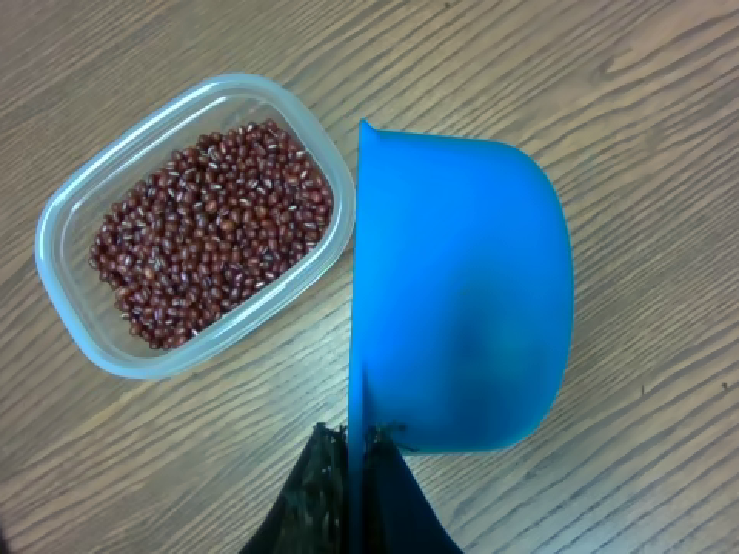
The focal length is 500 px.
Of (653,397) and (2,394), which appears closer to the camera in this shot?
(653,397)

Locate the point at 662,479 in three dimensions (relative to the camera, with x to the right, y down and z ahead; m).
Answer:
(0.164, 0.113, 0.279)

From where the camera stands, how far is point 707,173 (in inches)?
11.46

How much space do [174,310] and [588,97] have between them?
0.272 meters

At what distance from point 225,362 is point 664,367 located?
0.259 m

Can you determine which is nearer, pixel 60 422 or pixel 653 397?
pixel 653 397

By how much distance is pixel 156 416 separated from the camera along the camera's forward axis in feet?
1.027

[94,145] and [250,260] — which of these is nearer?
[250,260]

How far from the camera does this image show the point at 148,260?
0.270 meters

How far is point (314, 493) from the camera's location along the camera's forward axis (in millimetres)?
67

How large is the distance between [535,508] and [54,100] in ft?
1.343

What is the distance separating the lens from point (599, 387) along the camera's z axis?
0.287 meters

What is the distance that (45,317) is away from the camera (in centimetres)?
32.8

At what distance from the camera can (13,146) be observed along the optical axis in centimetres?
34.3

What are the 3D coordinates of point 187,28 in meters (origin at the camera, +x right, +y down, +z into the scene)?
(-0.125, -0.170, 0.337)

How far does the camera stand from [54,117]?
34.2 centimetres

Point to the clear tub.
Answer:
[71, 314]

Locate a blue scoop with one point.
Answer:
[468, 293]

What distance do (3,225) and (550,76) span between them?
1.230 feet
